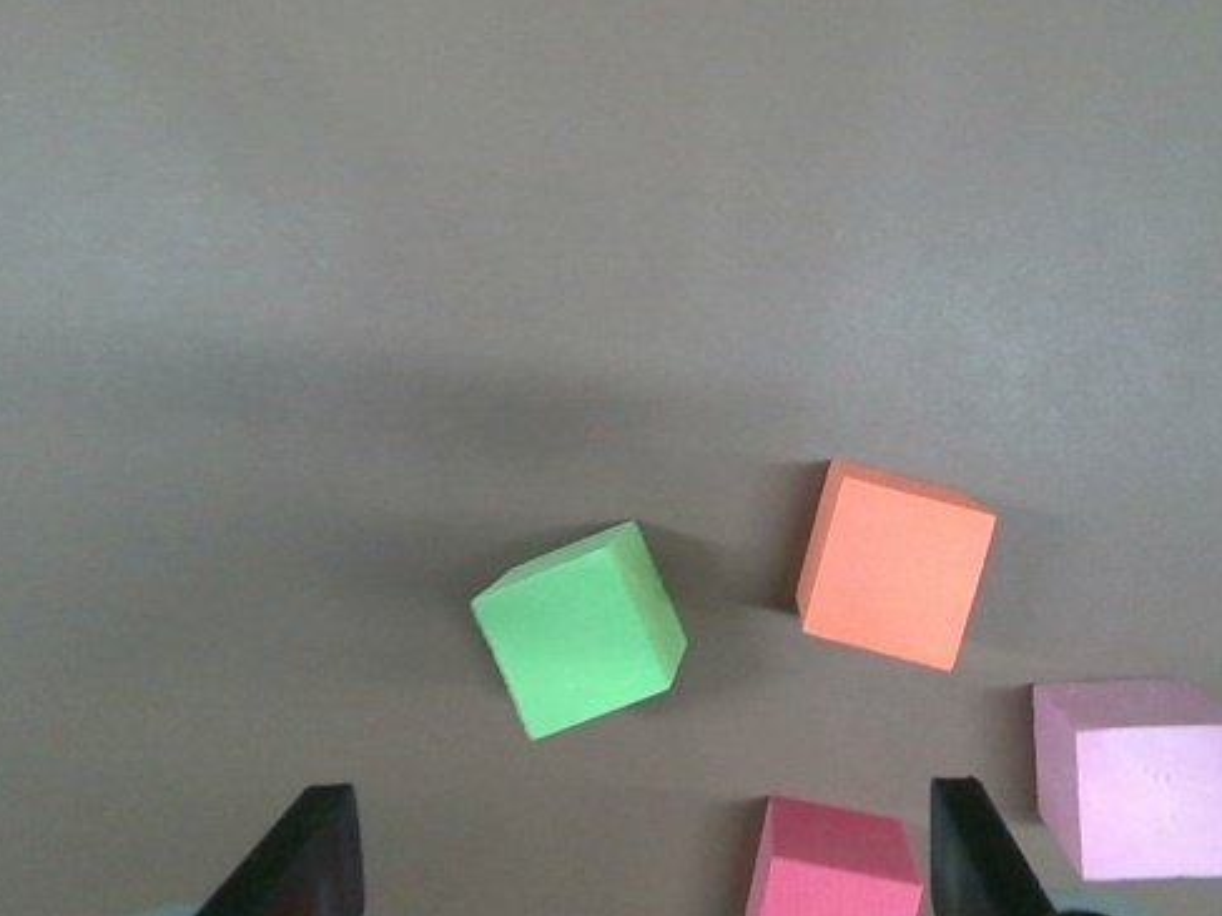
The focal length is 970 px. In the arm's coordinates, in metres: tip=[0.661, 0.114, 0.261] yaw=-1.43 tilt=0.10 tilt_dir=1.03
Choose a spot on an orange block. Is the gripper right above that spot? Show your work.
Orange block: pixel (897, 550)
Where the gripper would land: (727, 544)
Offset right in the picture ~ 0.067 m
Offset up in the picture ~ 0.007 m
Picture right, in the arm's axes = (cos(yaw), sin(yaw)) = (cos(-1.43), sin(-1.43)) = (0.140, -0.990)
Picture up, in the arm's axes = (-sin(yaw), cos(yaw)) = (0.990, 0.140)
Move = offset right * picture right + offset up * picture up = 0.067 * (0.140, -0.990) + 0.007 * (0.990, 0.140) = (0.016, -0.065) m
Goal = tip + move = (0.661, 0.114) + (0.016, -0.065) = (0.677, 0.049) m
Length of the move = sqrt(0.016**2 + (-0.065)**2) = 0.067 m
Lined up (within 0.02 m)? 0.067 >= 0.02, so no
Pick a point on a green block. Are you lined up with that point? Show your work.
Green block: pixel (580, 623)
Where the gripper would land: (727, 544)
Offset right in the picture ~ -0.053 m
Offset up in the picture ~ -0.021 m
Picture right, in the arm's axes = (cos(yaw), sin(yaw)) = (cos(-1.43), sin(-1.43)) = (0.140, -0.990)
Picture up, in the arm's axes = (-sin(yaw), cos(yaw)) = (0.990, 0.140)
Move = offset right * picture right + offset up * picture up = -0.053 * (0.140, -0.990) + (-0.021) * (0.990, 0.140) = (-0.028, 0.050) m
Goal = tip + move = (0.661, 0.114) + (-0.028, 0.050) = (0.633, 0.164) m
Length of the move = sqrt((-0.028)**2 + 0.050**2) = 0.057 m
Lined up (within 0.02 m)? 0.057 >= 0.02, so no
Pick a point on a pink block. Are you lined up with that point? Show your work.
Pink block: pixel (1137, 756)
Where the gripper would land: (727, 544)
Offset right in the picture ~ 0.156 m
Offset up in the picture ~ -0.072 m
Picture right, in the arm's axes = (cos(yaw), sin(yaw)) = (cos(-1.43), sin(-1.43)) = (0.140, -0.990)
Picture up, in the arm's axes = (-sin(yaw), cos(yaw)) = (0.990, 0.140)
Move = offset right * picture right + offset up * picture up = 0.156 * (0.140, -0.990) + (-0.072) * (0.990, 0.140) = (-0.049, -0.165) m
Goal = tip + move = (0.661, 0.114) + (-0.049, -0.165) = (0.612, -0.051) m
Length of the move = sqrt((-0.049)**2 + (-0.165)**2) = 0.172 m
Lined up (within 0.02 m)? 0.172 >= 0.02, so no
